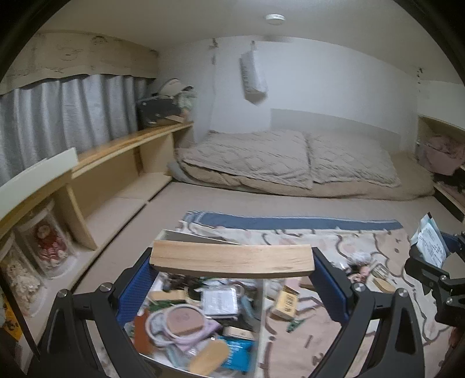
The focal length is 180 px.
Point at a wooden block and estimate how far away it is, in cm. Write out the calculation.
Pixel: (192, 259)
Edge pixels: (231, 277), (232, 244)
Size in the image = √((232 − 231)² + (277 − 244)²) = 33 px
Real size ≈ 1.8 cm
Distance from the camera = focal length × real size / size in the image = 180 × 1.8 / 33 = 9.8 cm
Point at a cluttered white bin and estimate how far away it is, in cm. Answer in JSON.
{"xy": [176, 327], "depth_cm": 24.2}
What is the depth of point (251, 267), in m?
0.087
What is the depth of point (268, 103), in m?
1.041
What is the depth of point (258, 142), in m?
0.980
